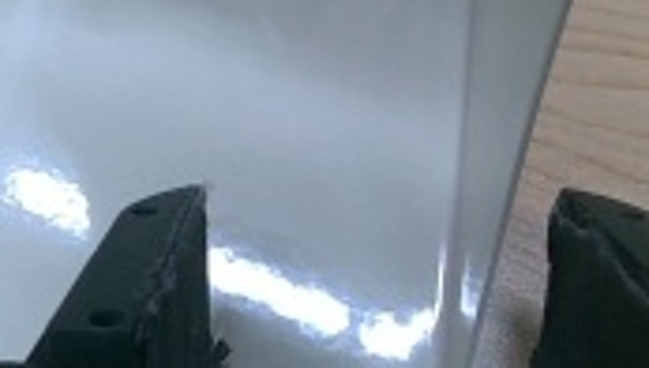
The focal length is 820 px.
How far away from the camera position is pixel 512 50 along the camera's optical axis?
0.138 meters

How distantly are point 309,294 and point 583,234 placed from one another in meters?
0.041

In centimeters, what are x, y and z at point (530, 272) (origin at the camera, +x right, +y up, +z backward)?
(2.9, -1.3, -11.6)

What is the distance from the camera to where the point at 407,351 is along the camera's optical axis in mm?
109

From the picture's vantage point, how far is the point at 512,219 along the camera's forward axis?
121mm

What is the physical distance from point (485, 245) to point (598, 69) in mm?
40

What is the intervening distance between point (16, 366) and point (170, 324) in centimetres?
1.5

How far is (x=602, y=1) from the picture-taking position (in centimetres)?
14.4

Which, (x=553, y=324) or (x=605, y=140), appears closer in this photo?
(x=553, y=324)

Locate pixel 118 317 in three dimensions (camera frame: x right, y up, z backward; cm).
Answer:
(-1.7, -1.1, -6.7)

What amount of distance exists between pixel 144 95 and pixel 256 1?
27 mm

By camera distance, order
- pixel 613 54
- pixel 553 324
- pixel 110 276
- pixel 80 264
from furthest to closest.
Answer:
pixel 613 54 → pixel 80 264 → pixel 553 324 → pixel 110 276

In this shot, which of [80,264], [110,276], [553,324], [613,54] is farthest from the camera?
[613,54]

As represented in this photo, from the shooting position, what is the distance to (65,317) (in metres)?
0.067

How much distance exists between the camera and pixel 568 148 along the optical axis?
127 mm

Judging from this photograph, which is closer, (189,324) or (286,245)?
(189,324)

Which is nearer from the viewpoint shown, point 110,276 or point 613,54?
point 110,276

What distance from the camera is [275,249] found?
0.384ft

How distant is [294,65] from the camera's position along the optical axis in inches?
5.33

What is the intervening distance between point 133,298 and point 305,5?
0.085 m

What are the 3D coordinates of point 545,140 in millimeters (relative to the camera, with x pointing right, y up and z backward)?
(34, 7, -128)

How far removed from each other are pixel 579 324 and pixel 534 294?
27 millimetres

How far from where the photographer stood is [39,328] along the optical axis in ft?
0.365
